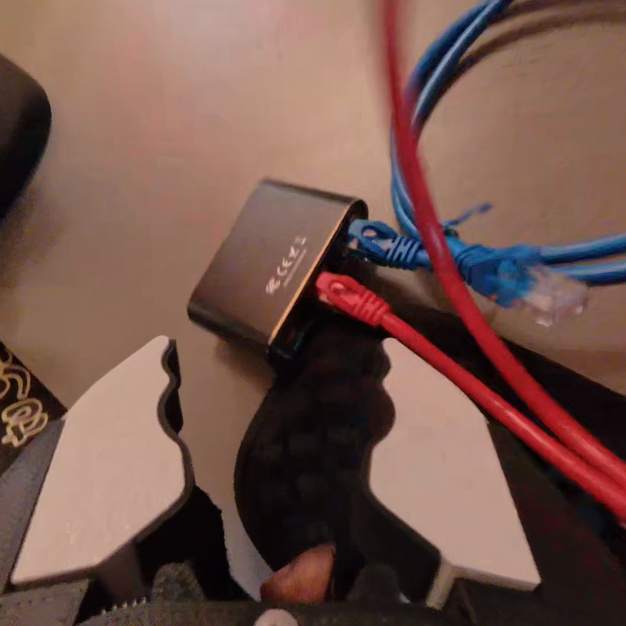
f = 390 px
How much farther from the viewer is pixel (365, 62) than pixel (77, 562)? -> around 156 millimeters
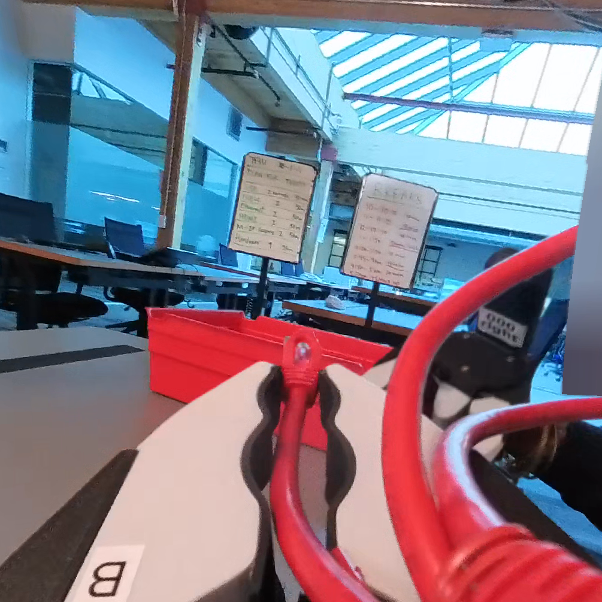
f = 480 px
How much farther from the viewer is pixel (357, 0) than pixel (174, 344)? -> around 3948 millimeters
